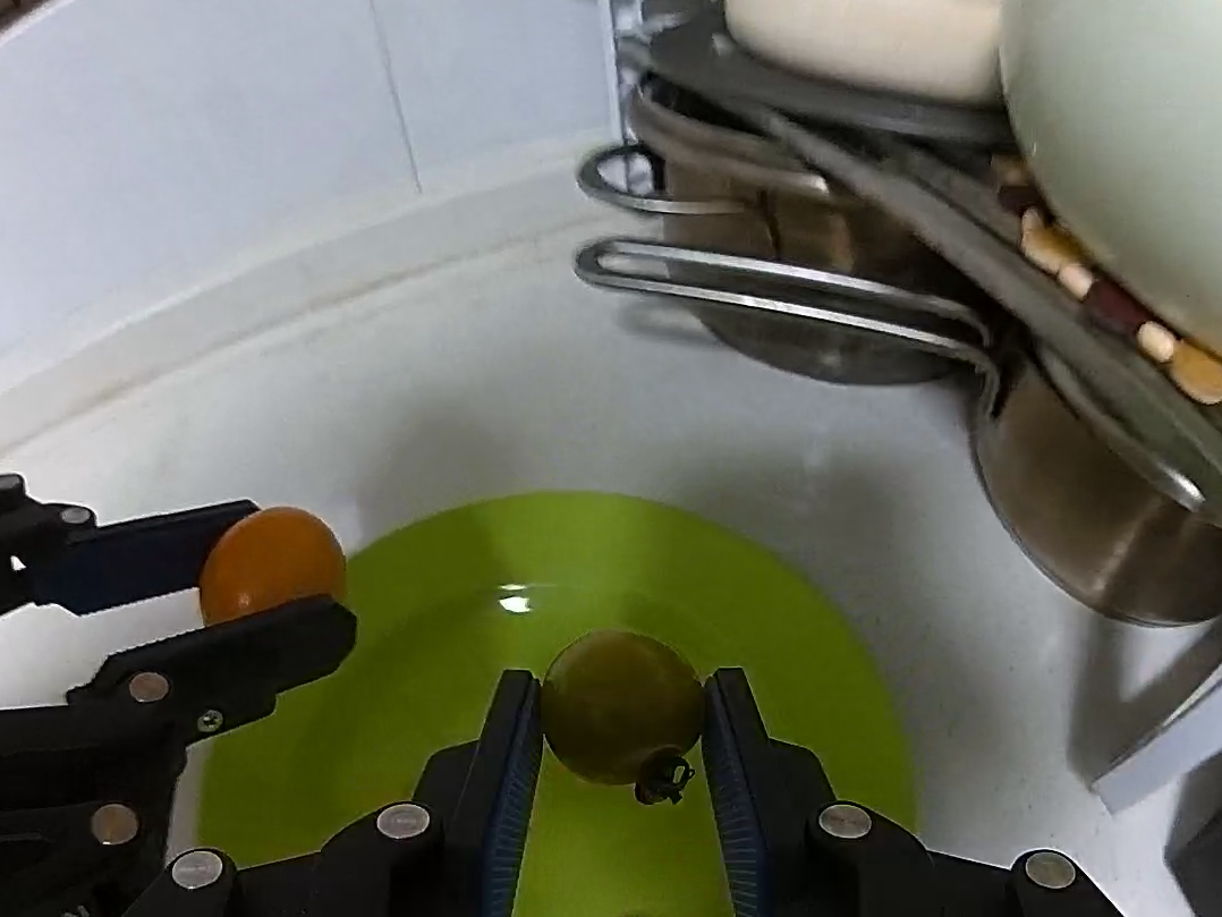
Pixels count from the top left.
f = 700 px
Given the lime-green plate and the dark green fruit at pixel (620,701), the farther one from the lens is the lime-green plate.
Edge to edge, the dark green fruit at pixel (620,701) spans 28 mm.
